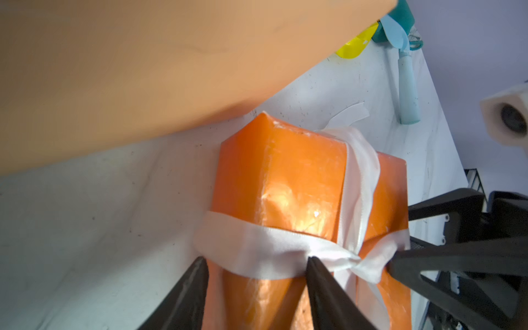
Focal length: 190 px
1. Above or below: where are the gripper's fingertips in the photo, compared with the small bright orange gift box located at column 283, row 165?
In the photo, the gripper's fingertips are below the small bright orange gift box located at column 283, row 165.
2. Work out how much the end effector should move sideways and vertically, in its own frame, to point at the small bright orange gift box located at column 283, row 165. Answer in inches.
Move the gripper 0.4 in right and 1.8 in up.
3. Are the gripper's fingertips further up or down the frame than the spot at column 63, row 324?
In the frame, the gripper's fingertips appear further up.
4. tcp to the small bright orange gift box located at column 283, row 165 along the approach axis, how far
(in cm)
That'd be 1.8 cm.
